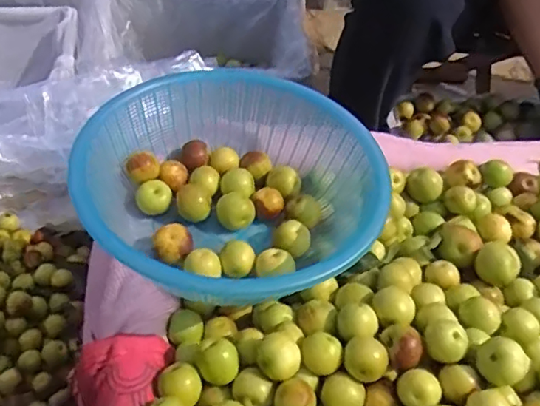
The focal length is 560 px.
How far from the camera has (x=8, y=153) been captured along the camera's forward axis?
850 millimetres

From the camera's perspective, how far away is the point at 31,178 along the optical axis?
873 millimetres

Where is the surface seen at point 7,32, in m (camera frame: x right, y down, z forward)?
(-0.544, -0.352, 1.105)

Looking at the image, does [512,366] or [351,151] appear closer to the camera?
[512,366]

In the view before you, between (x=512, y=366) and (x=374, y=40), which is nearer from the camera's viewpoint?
(x=512, y=366)

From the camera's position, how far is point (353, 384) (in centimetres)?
45.5

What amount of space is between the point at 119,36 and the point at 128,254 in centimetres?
75.9

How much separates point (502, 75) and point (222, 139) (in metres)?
1.087

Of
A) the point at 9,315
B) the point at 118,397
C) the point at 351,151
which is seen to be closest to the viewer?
the point at 118,397

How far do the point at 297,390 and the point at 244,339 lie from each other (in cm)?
6.1

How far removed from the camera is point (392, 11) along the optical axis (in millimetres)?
786

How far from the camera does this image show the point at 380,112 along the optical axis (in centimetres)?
88.6

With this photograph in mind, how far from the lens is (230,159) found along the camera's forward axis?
0.590 meters

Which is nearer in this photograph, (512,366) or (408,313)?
(512,366)

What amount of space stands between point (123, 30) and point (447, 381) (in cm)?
88.6

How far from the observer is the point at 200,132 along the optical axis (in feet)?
2.014

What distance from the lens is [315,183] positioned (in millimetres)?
600

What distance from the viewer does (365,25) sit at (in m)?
0.814

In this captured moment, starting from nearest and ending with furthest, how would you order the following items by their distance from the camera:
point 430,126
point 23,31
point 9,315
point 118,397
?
point 118,397 < point 9,315 < point 430,126 < point 23,31

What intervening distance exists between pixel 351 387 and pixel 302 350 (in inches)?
1.88

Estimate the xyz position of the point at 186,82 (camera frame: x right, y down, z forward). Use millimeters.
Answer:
(-87, -126, 572)

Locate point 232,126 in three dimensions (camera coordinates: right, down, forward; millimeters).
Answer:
(-43, -85, 619)

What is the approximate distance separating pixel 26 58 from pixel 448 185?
893mm
